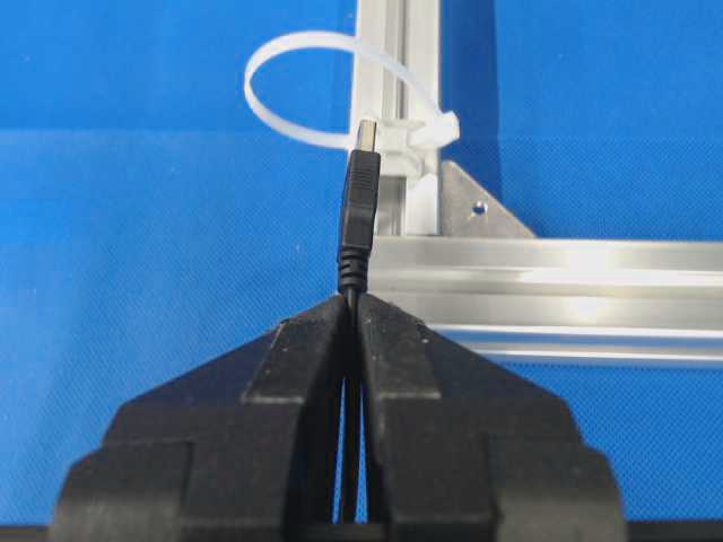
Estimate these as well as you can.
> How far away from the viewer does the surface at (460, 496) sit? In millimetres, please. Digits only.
67
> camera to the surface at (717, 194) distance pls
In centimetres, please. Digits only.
24.6
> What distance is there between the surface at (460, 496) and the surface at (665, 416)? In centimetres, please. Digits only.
16.9
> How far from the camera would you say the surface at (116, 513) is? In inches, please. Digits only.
2.5
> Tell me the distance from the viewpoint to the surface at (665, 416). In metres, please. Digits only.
0.214
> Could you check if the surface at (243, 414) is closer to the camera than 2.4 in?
no
